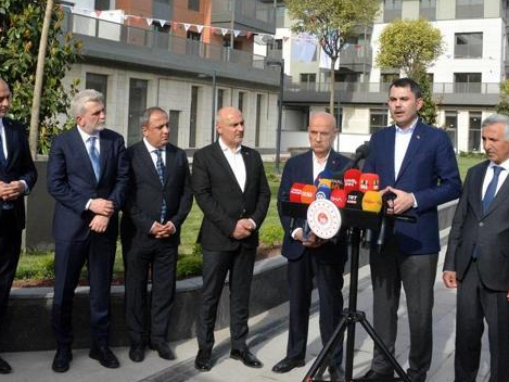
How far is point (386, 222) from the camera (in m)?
3.542
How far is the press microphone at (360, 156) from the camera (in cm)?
350.0
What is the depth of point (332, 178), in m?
3.495
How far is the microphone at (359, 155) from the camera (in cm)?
350.0
